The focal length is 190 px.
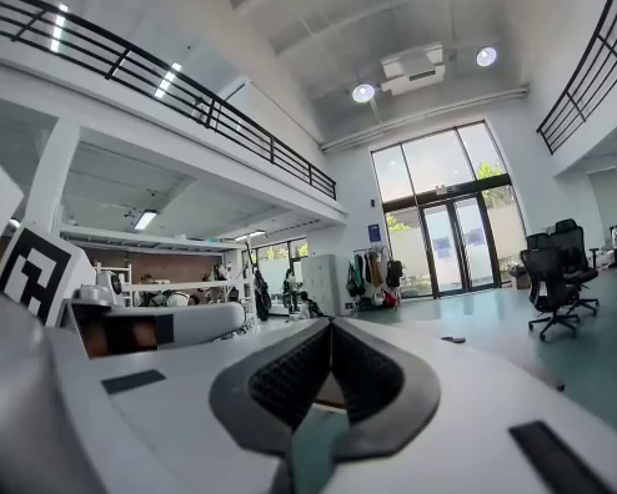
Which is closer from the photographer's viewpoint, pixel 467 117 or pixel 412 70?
pixel 412 70

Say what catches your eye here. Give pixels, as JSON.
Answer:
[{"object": "metal clip", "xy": [456, 338]}]

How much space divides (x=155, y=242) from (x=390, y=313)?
14.382 feet

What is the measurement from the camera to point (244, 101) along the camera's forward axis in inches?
119.28

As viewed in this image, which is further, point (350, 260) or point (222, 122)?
point (350, 260)

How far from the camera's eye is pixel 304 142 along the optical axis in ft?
15.09

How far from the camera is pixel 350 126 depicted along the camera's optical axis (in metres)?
5.12

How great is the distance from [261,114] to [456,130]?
17.226ft

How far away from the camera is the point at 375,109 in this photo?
4.13m

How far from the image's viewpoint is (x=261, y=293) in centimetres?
606.5

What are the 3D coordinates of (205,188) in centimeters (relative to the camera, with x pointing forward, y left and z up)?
(293.4, 175.6, 93.8)

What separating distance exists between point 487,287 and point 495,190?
8.250 feet

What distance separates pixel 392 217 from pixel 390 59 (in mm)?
3966

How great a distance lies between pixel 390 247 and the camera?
4772 millimetres

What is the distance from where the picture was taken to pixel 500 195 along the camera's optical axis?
10.719 ft

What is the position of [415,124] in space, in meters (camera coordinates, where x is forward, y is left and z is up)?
(4.185, -3.001, 3.485)

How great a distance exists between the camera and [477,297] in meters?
3.24

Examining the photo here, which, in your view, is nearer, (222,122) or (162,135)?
(162,135)
